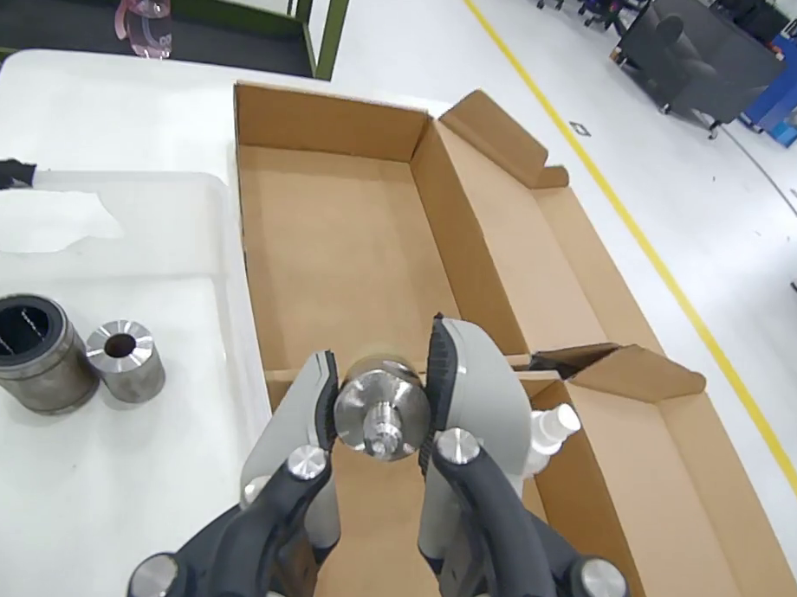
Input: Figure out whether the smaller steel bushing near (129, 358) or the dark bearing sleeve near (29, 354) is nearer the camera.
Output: dark bearing sleeve
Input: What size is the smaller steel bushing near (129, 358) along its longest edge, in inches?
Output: 2.4
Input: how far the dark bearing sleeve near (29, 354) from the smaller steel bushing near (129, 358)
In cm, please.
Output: 5.0
